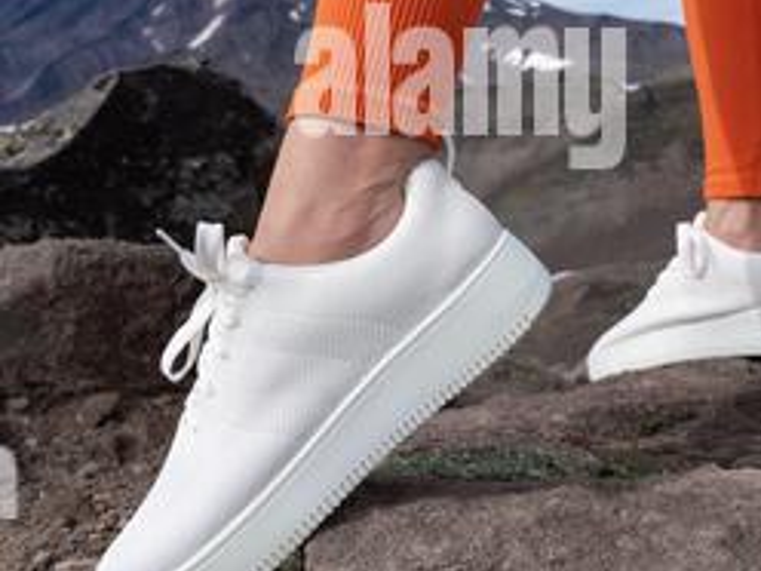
The distance of the white sneaker at (311, 394) from the shoe sole at (348, 446) is about 2.9 cm.
